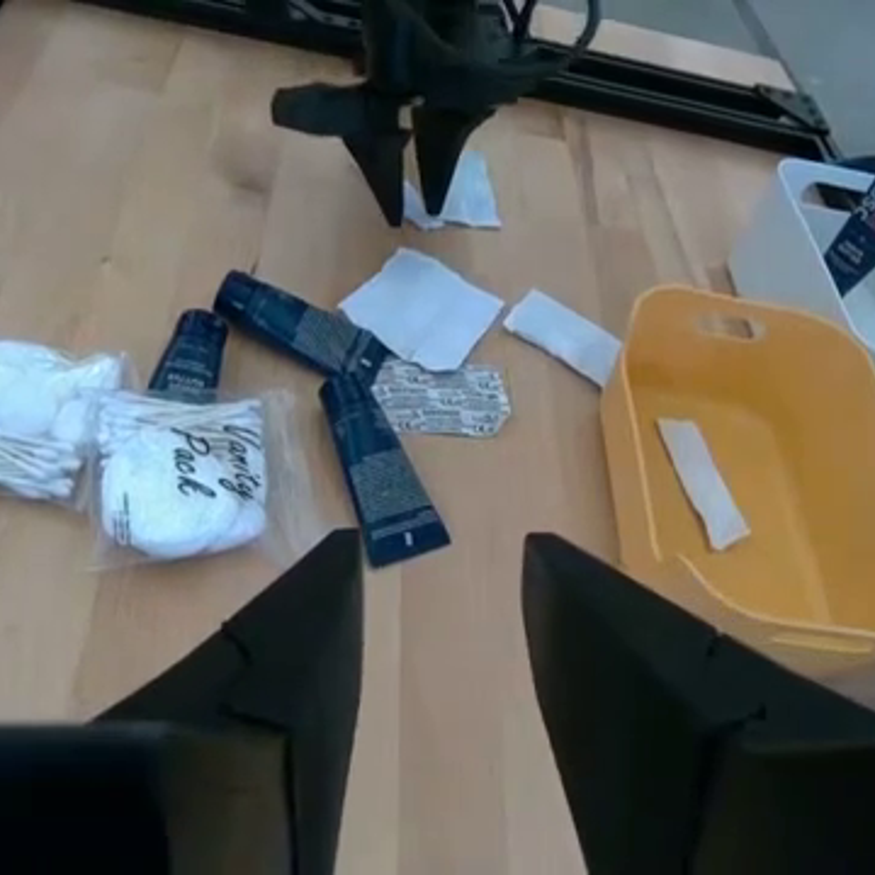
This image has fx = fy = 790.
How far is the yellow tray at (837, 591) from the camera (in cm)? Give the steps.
Physical size ≈ 21.5 cm
Opposite edges: (670, 287), (841, 674)
Size in the image = √((841 - 670)² + (674 - 287)²) = 423 px
Depth = focal length × physical size / size in the image = 790 × 21.5 / 423 = 40.2 cm
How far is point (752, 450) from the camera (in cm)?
48.6
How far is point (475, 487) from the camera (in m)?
0.433
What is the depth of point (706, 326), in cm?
46.1
